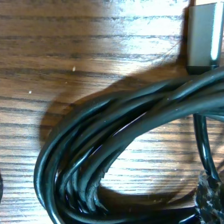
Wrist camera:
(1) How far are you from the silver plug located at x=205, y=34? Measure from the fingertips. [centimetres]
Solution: Looks like 7.6 cm.
